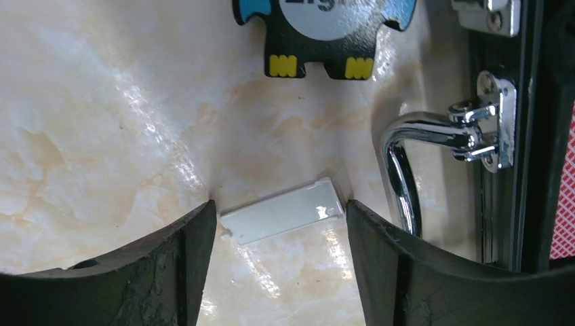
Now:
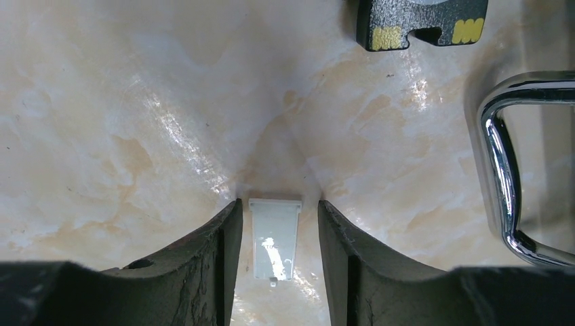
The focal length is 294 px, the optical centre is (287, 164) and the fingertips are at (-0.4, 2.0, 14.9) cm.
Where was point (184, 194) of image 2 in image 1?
[99, 193]
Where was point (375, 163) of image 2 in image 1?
[289, 178]
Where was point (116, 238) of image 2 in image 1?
[26, 232]
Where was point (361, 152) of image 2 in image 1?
[274, 167]
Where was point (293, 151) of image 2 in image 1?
[208, 161]
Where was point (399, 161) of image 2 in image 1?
[312, 178]
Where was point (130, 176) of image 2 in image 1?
[40, 171]
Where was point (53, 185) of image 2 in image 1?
out of view
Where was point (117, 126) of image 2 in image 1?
[24, 119]
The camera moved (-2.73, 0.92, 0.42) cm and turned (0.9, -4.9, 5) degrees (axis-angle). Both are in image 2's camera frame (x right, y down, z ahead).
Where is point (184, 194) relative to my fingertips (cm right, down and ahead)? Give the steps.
Match in image 1: (99, 193)
Lens distortion: small
Corrected for the turn = (99, 193) rotated by (-0.9, 4.9, -5) degrees = (136, 211)
Shift in x = 136 − 184 = -48 px
Pixels from centre = 136 − 287 = -151 px
Depth = (focal length × move right − pixels from centre × move ahead) ÷ shift = (294 × (-2.73) − (-151) × 0.42) ÷ (-48) = (-802.62 − (-63.42)) ÷ (-48) = -739.2 ÷ (-48) = 15.4 cm
Right of the camera = (x − centre x) × depth ÷ focal length = (184 − 287) × 15.4 ÷ 294 = -5.4 cm
Down from the camera = (y − centre y) × depth ÷ focal length = (194 − 164) × 15.4 ÷ 294 = 1.6 cm
From the fingertips = (right, down, depth) − fingertips = (-5.4, 1.6, 15.4) − (-0.4, 2.0, 14.9) = (-5.0, -0.4, 0.5) cm
If I closed now, would that point be between the fingertips? no
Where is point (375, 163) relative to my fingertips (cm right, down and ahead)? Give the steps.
Match in image 1: (289, 178)
Lens distortion: small
Corrected for the turn = (289, 178) rotated by (-0.9, 4.9, -5) degrees = (316, 181)
Shift in x = 316 − 375 = -59 px
Pixels from centre = 316 − 287 = 29 px
Depth = (focal length × move right − pixels from centre × move ahead) ÷ shift = (294 × (-2.73) − 29 × 0.42) ÷ (-59) = (-802.62 − 12.18) ÷ (-59) = -814.8 ÷ (-59) = 13.8 cm
Right of the camera = (x − centre x) × depth ÷ focal length = (375 − 287) × 13.8 ÷ 294 = 4.1 cm
Down from the camera = (y − centre y) × depth ÷ focal length = (163 − 164) × 13.8 ÷ 294 = 0.0 cm
From the fingertips = (right, down, depth) − fingertips = (4.1, 0.0, 13.8) − (-0.4, 2.0, 14.9) = (4.5, -2.0, -1.1) cm
If I closed now, would that point be between the fingertips? no
